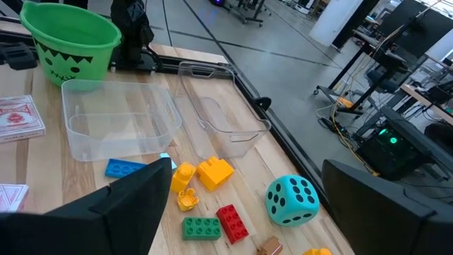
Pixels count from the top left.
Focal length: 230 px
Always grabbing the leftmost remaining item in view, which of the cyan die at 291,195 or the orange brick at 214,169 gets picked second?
The cyan die.
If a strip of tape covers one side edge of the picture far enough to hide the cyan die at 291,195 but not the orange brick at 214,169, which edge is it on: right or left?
Right.
